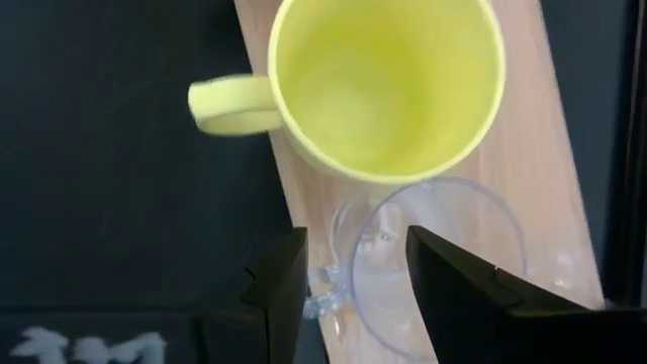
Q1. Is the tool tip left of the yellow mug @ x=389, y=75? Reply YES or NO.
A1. YES.

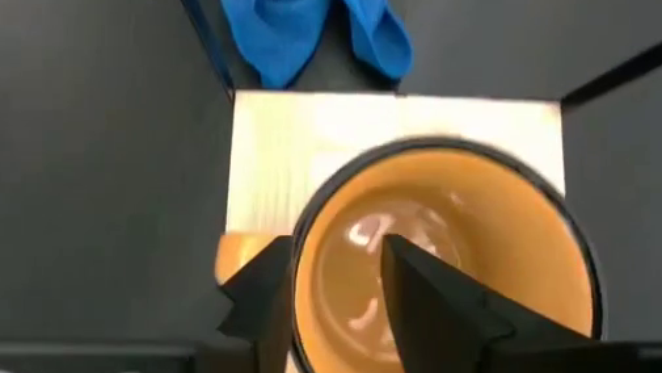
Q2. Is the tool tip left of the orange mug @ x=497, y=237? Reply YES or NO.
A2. YES.

